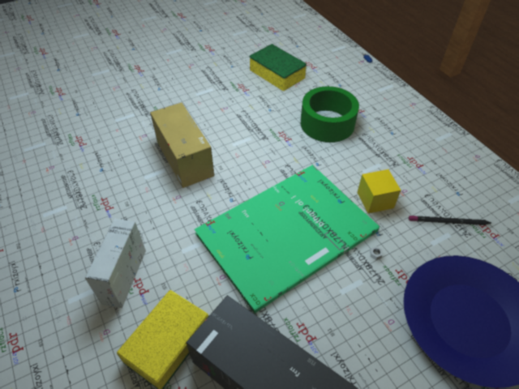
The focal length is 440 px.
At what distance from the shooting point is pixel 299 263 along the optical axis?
0.608m

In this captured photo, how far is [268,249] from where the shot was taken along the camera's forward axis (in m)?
0.623

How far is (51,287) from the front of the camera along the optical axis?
597 millimetres

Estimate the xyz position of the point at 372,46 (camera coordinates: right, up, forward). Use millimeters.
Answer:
(553, 723, 2126)

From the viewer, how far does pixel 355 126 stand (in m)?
0.810

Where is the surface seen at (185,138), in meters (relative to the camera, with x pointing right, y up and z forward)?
(-0.117, 0.089, 0.687)

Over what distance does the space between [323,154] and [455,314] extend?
0.331 meters

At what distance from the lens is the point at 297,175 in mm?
714

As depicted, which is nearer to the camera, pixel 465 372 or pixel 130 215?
pixel 465 372

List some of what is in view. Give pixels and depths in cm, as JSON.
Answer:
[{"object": "pen", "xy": [448, 220], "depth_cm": 66.1}, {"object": "sponge", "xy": [277, 66], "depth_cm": 86.7}]

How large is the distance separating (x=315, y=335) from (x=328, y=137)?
35.8 centimetres

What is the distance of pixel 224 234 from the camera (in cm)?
63.9

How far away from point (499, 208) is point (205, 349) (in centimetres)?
50.8

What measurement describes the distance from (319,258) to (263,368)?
7.65 inches

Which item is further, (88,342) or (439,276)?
(439,276)

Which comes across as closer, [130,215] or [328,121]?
[130,215]

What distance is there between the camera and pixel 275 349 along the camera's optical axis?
0.476 m

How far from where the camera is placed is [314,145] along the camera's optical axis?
30.56 inches
